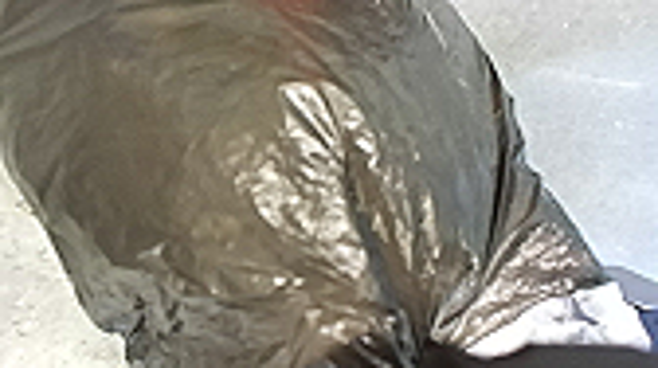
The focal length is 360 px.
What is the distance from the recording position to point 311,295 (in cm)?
11.6

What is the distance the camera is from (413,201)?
0.394 ft

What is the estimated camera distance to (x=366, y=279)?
0.114 metres

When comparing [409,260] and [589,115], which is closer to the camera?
[409,260]

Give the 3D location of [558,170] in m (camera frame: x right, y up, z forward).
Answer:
(0.504, 0.031, 0.782)

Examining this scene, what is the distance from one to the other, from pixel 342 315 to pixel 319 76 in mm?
79

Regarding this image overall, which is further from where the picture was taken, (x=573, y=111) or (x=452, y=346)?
(x=573, y=111)

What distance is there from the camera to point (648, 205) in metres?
0.902

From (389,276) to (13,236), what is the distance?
1.716 ft

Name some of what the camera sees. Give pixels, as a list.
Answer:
- trash bag (225, 185)

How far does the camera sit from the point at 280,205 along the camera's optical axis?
0.384 ft

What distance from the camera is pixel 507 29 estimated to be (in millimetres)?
714

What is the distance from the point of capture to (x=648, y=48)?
88.4 cm

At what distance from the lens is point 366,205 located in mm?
119

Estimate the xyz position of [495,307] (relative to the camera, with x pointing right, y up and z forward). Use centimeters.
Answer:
(5.8, -4.3, 12.4)

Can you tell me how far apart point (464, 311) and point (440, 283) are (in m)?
0.014

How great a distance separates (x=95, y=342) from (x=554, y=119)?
929 millimetres

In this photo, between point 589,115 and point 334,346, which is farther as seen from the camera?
point 589,115
